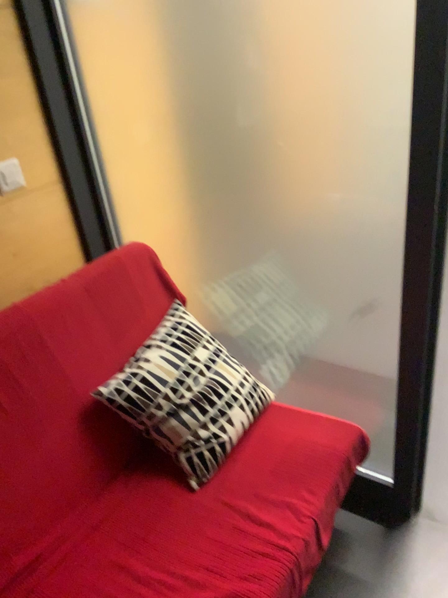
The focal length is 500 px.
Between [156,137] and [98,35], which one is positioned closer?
[98,35]

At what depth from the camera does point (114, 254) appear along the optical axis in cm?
153

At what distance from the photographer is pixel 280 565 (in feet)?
3.66

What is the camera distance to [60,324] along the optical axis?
1.36 meters

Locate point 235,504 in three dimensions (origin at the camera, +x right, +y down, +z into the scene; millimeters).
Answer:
(32, 534, 1260)

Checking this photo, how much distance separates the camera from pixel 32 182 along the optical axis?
1556 millimetres

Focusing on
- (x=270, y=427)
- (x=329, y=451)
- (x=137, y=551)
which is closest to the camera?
(x=137, y=551)

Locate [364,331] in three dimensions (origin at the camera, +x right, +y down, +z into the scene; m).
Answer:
(0.57, 0.16, 2.04)

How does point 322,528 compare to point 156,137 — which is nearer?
point 322,528

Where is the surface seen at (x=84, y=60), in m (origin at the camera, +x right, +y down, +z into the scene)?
(-0.43, -0.72, 1.55)

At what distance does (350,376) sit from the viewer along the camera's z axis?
1622mm

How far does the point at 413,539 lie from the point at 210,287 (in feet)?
3.34

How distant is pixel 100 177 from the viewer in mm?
1747

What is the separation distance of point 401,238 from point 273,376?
0.76 m

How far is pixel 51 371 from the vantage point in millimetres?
1314

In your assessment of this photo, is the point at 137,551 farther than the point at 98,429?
No

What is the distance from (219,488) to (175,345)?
426 millimetres

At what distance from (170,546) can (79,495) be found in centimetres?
31

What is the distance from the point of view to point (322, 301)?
177 cm

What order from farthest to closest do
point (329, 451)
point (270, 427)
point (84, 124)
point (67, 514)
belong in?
point (84, 124)
point (270, 427)
point (329, 451)
point (67, 514)

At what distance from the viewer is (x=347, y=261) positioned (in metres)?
1.71

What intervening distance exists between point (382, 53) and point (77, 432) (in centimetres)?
120

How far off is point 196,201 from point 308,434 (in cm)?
85
